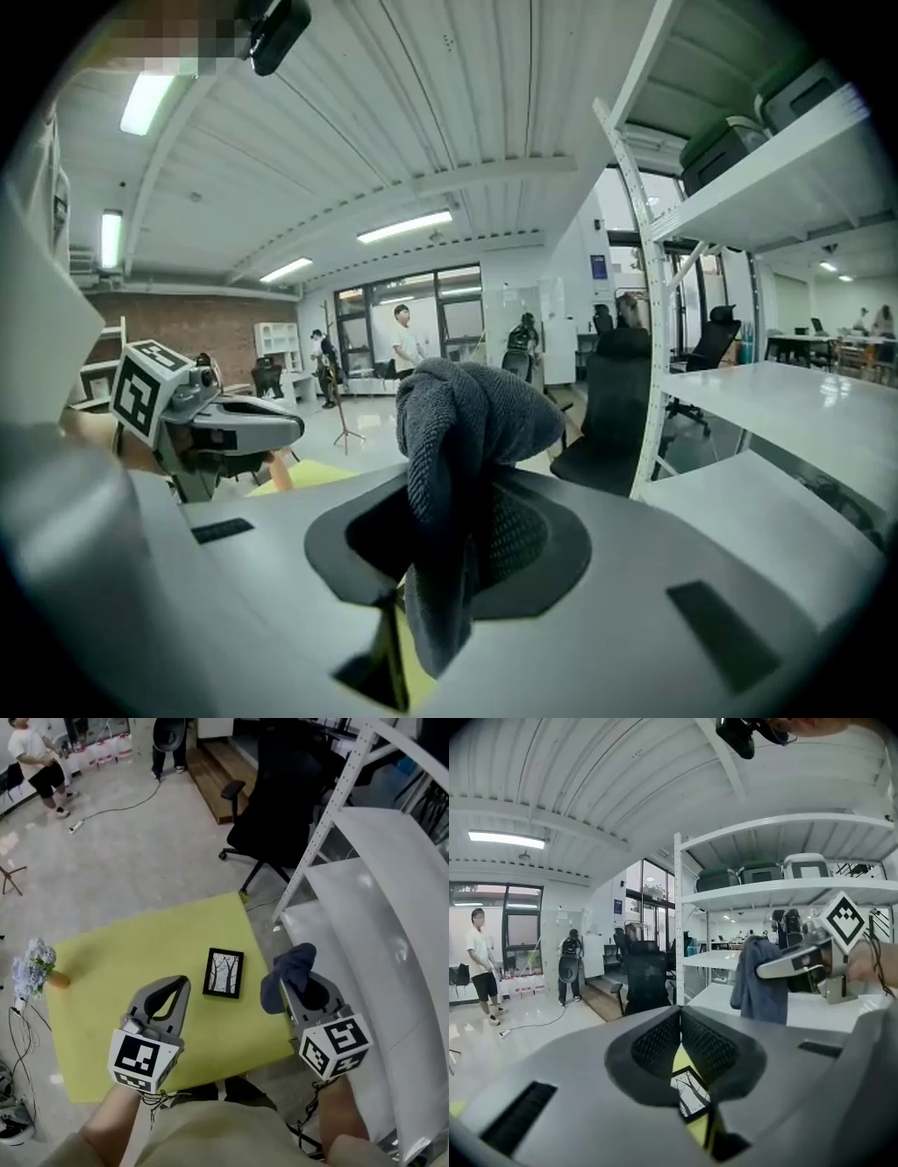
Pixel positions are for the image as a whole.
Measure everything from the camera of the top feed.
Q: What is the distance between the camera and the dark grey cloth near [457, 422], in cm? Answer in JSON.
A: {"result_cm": 8.2}
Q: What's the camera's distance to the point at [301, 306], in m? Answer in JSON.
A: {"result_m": 4.546}
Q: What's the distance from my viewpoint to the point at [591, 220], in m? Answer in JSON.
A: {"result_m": 3.044}
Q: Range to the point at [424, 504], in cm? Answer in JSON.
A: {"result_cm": 6.8}
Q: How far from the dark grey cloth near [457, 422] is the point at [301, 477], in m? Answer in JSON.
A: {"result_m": 0.810}
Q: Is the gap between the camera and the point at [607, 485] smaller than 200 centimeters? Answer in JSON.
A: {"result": true}
